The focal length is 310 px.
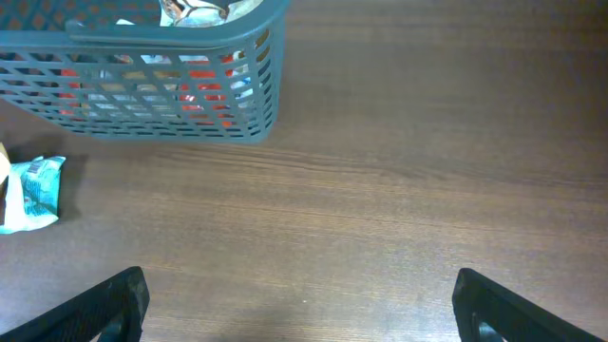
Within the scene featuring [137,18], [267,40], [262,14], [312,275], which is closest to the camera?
[262,14]

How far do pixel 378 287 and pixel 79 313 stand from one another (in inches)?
16.34

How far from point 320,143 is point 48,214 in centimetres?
42.5

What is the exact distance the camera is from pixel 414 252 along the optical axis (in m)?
0.443

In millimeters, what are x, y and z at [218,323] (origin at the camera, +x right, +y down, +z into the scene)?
(-113, 209, 418)

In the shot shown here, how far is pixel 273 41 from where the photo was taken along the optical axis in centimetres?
29.3

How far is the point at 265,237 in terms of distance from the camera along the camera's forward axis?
458mm

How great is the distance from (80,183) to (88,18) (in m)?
0.274

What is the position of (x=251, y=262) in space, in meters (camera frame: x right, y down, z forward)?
(-0.072, 0.134, 0.446)

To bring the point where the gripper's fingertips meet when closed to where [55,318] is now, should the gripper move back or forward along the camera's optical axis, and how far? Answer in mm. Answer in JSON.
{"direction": "back", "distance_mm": 32}

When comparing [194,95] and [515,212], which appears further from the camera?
[515,212]

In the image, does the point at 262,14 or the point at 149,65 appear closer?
the point at 262,14

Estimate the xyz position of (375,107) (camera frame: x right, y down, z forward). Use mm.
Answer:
(129, -107, 532)

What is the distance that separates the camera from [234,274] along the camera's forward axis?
1.446ft

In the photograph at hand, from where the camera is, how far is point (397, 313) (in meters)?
0.415

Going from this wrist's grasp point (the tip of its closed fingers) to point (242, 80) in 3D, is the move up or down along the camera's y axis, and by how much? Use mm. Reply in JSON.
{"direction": "up", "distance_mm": 127}

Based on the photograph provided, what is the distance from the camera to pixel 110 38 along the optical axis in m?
0.237

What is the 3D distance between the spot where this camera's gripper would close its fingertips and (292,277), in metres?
0.362

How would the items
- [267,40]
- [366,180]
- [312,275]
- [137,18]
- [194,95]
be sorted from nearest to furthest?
[267,40] → [194,95] → [312,275] → [366,180] → [137,18]

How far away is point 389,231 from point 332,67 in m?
0.308

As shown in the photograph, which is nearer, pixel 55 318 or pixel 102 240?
pixel 55 318

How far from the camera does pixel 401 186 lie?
47.9 centimetres

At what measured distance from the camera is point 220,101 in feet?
1.144

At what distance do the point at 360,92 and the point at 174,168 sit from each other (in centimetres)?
34.3

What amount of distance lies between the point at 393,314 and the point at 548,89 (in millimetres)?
472

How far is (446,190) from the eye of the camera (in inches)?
18.69

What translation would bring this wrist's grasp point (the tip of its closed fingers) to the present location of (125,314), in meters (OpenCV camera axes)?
(-0.048, 0.005, -0.011)
